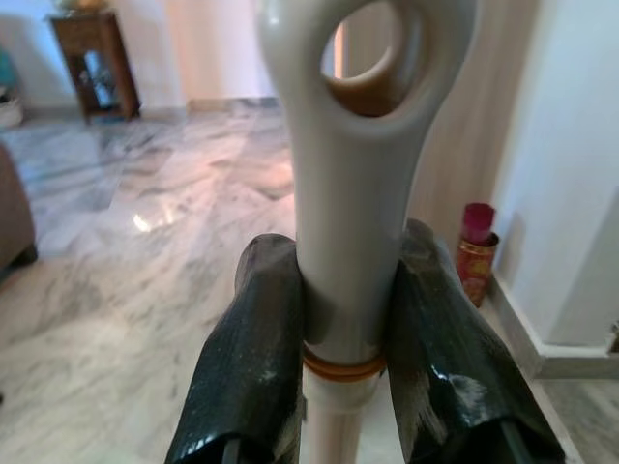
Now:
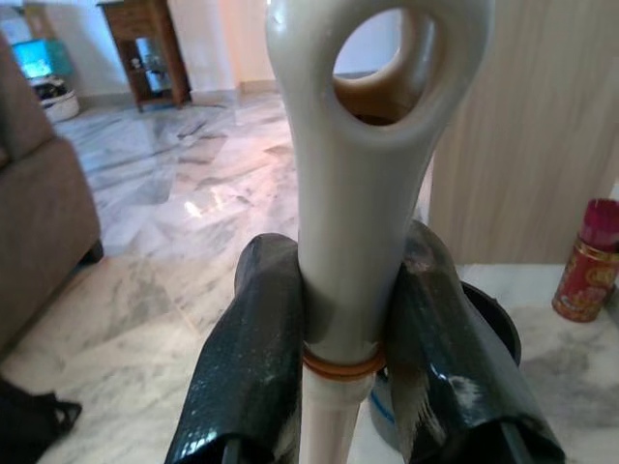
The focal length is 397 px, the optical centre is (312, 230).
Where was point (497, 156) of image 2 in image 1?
hidden
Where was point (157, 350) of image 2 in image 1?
[85, 343]
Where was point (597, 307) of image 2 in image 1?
[480, 295]
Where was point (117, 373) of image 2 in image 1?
[43, 365]
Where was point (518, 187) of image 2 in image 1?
[417, 194]
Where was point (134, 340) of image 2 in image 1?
[63, 335]
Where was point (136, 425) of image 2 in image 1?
[59, 411]
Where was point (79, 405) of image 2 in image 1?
[2, 396]
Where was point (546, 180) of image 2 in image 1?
[439, 188]
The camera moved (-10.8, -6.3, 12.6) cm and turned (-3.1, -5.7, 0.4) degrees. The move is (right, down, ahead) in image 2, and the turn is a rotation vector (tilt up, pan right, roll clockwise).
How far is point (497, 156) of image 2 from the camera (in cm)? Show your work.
Same point in image 1: hidden, so can't triangulate
Depth ~ 100.5 cm
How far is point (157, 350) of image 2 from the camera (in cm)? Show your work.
Same point in image 1: (85, 343)
Lens distortion: small
Without the rotation = (85, 343) rotated by (3.1, 5.7, -0.4) degrees = (138, 317)
Disparity in y = 317 - 350 = -33 px
Pixels from centre = 317 - 230 = 87 px
Depth = (focal length * move down - pixels from centre * move ahead) / disparity = (397 * (-6.3) - 87 * 12.6) / (-33) = (-2501.1 - 1096.2) / (-33) = -3597.3 / (-33) = 109.0 cm
